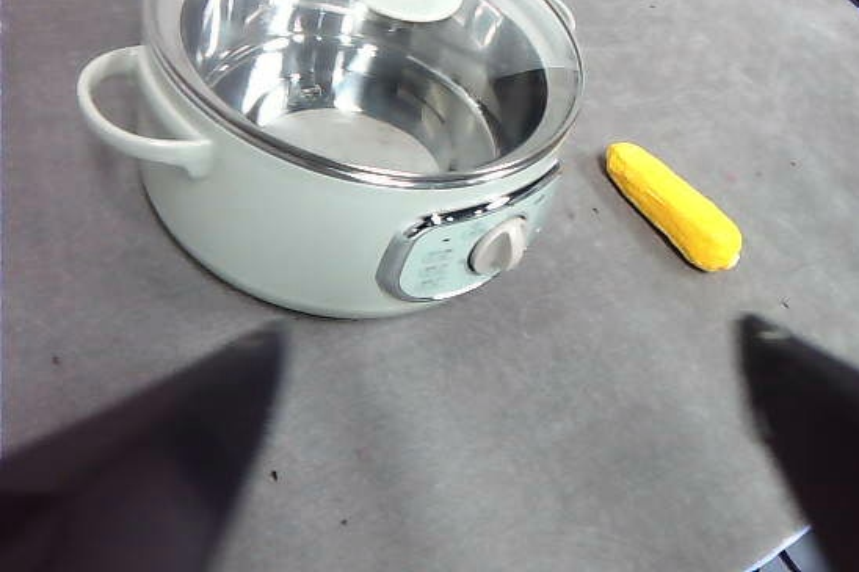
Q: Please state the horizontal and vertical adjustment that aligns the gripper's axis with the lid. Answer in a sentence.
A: Jog 110 mm left and 6 mm up.
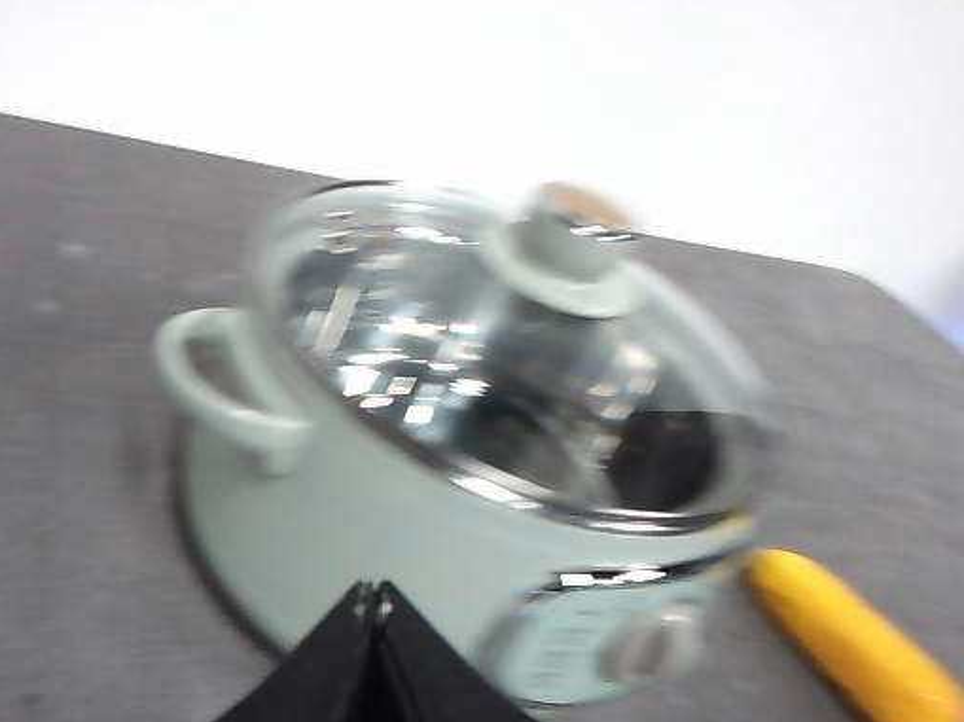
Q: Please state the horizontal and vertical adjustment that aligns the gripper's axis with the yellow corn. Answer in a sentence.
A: Jog 263 mm right and 197 mm down.
